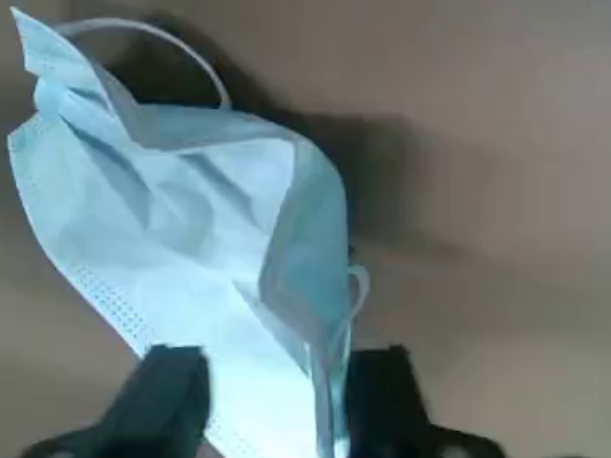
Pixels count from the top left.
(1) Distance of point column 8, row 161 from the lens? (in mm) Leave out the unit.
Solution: 223
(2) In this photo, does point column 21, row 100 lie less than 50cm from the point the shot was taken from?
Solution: yes
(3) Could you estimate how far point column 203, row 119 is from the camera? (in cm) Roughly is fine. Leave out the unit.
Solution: 17
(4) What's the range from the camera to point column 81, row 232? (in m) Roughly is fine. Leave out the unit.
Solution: 0.20
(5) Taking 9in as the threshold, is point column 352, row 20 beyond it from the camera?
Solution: no
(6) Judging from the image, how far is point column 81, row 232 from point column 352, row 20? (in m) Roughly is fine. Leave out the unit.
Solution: 0.11
